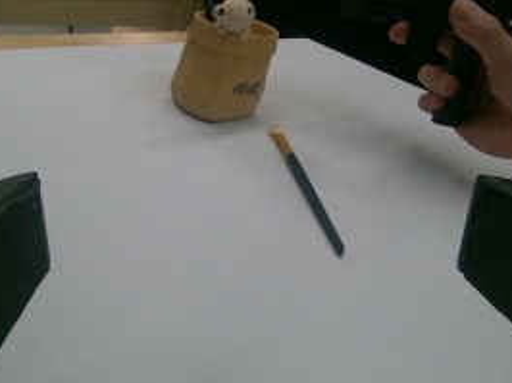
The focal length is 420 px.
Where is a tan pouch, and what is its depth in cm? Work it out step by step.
Position in the image: (220, 76)
Opposite edges: (206, 120), (234, 32)
Apparent size = √((234 - 206)² + (120 - 32)²) = 92 px
Actual size ≈ 7.4 cm
Distance from the camera = focal length · actual size / apparent size = 420 · 7.4 / 92 = 33.8 cm
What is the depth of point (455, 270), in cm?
26.4
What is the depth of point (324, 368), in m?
0.18
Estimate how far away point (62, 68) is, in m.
0.39
